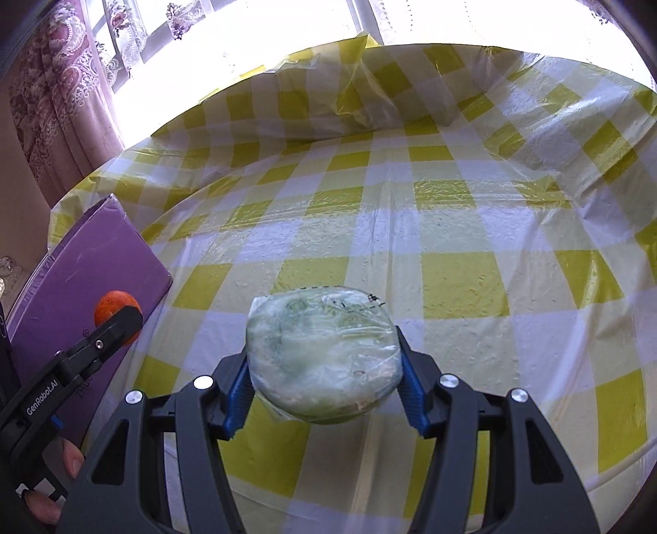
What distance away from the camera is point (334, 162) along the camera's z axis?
1.134 ft

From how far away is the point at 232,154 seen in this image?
464 millimetres

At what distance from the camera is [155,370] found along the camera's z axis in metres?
0.168

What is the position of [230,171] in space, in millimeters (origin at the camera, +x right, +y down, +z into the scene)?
(-192, -197, 451)

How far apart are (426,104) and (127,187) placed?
1.839 ft

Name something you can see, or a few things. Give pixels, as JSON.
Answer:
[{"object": "film-wrapped green half-fruit", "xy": [325, 353]}]

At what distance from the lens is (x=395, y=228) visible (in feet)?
0.677

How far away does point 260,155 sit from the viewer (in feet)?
1.513

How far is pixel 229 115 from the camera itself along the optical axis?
41.3 centimetres

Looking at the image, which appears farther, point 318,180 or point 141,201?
point 141,201

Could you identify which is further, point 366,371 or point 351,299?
point 351,299

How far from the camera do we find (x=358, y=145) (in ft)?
1.227

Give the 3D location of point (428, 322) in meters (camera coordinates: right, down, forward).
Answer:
(0.060, 0.031, 0.140)

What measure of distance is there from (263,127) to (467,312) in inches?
18.58

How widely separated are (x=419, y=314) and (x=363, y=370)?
0.074 metres

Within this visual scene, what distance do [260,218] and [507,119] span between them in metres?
0.365

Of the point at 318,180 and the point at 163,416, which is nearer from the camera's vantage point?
the point at 163,416

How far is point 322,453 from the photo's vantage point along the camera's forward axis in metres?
0.104
